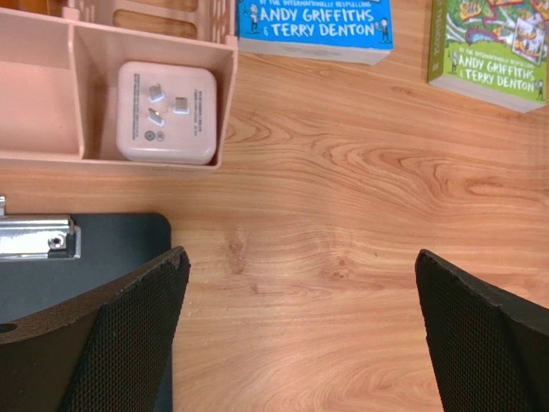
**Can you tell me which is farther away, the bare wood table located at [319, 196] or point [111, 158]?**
bare wood table located at [319, 196]

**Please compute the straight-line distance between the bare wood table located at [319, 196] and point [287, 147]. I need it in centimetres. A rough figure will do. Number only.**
5

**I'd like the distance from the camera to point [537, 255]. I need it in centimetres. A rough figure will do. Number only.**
40

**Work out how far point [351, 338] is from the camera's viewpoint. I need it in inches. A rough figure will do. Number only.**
13

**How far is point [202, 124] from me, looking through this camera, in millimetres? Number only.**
241

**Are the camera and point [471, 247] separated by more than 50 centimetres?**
no

